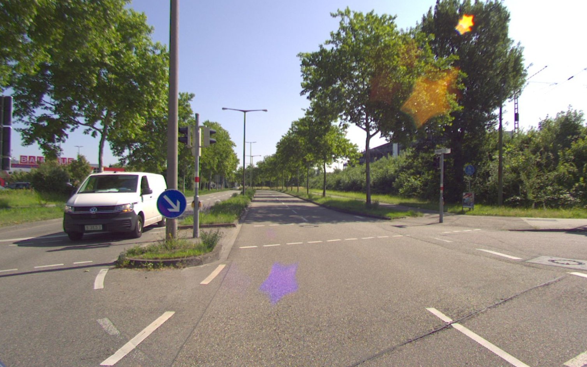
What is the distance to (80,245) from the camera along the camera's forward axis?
33.4 feet

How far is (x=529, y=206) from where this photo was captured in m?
24.3

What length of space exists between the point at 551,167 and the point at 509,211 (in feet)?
21.0

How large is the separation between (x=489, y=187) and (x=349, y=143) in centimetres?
1735

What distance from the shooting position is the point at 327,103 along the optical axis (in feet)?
84.5

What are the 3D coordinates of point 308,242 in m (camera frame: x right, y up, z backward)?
(0.45, -1.63, -11.07)

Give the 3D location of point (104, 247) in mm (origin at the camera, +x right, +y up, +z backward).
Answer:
(-4576, -1507, -9629)

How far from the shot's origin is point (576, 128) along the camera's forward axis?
28849 millimetres

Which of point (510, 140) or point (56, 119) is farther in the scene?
point (510, 140)

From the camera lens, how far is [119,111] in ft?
92.4

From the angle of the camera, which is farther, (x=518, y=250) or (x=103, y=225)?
(x=103, y=225)

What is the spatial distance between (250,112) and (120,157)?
1473cm

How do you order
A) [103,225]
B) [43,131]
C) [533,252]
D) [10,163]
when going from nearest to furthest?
1. [533,252]
2. [103,225]
3. [10,163]
4. [43,131]

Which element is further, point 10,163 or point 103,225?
point 10,163

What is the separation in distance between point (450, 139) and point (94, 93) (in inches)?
992

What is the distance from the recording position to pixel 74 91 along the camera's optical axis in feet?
80.6

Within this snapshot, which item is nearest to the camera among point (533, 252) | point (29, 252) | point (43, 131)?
point (29, 252)

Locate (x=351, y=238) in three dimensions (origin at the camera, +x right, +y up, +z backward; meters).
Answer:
(1.86, -1.67, -12.28)

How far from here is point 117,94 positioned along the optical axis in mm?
24714

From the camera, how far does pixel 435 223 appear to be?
61.6ft

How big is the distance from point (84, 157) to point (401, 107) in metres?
51.8

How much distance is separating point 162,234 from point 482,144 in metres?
29.5

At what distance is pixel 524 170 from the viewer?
86.7 feet
